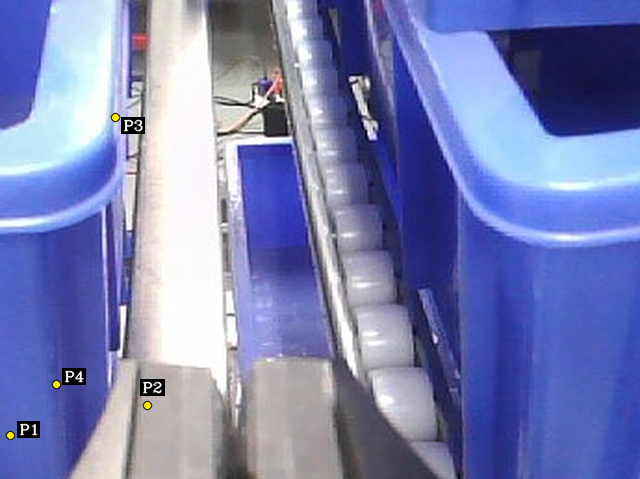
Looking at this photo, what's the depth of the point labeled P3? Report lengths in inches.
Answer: roughly 8.2 inches
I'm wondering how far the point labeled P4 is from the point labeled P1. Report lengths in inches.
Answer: roughly 0.9 inches
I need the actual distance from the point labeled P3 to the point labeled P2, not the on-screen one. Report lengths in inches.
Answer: roughly 4.7 inches
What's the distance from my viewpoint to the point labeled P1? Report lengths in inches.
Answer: roughly 9.5 inches
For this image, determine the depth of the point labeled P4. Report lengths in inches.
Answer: roughly 9.2 inches
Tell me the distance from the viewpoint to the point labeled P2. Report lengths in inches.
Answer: roughly 4.0 inches
